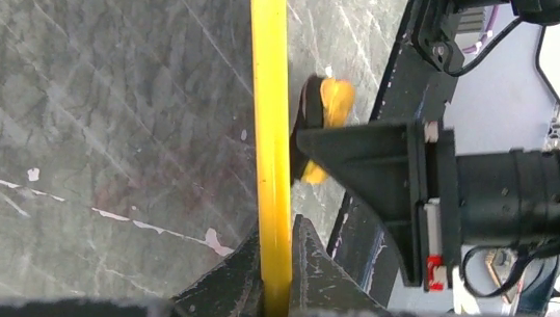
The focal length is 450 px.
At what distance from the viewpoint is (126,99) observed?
0.919 ft

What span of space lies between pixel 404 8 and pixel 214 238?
1.010 feet

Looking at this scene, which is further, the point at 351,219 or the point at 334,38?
the point at 351,219

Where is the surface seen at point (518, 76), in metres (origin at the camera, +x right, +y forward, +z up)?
(0.376, 0.684, 0.129)

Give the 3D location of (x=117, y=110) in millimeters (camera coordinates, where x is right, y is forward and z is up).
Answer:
(-97, 278, 29)

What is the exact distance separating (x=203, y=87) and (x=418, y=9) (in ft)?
0.920

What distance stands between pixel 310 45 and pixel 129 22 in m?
0.155

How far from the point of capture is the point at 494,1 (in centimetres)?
46.8

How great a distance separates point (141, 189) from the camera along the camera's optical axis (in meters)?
0.292

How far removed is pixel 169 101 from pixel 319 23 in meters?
0.155

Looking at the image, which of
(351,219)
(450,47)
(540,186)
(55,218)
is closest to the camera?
(540,186)

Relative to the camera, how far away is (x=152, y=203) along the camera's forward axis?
29.8 cm

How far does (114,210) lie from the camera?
0.925ft

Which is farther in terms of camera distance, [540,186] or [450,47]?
[450,47]

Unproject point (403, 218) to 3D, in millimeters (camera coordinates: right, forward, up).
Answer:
(76, 268, -37)

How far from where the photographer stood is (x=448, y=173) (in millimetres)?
242

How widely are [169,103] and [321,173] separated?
11.0cm

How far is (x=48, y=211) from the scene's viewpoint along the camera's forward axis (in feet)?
0.842

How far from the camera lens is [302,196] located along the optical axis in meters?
0.390

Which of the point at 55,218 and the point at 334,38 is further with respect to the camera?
the point at 334,38

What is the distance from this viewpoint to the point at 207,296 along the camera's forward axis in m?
0.081

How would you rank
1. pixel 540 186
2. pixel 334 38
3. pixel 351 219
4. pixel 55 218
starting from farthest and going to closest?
pixel 351 219 → pixel 334 38 → pixel 55 218 → pixel 540 186

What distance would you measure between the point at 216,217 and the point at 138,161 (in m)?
0.074
